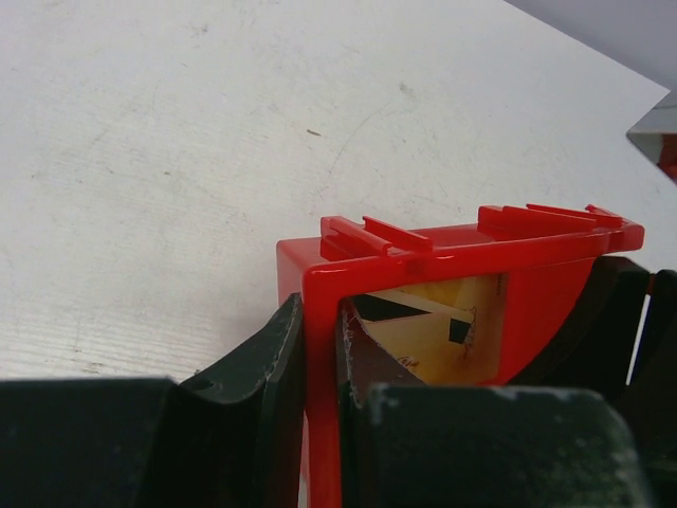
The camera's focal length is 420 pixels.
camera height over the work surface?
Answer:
The camera is at 25.5 cm.
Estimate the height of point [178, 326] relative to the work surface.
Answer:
Its height is 0.0 cm.
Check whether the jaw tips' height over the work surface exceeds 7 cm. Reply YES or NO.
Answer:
YES.
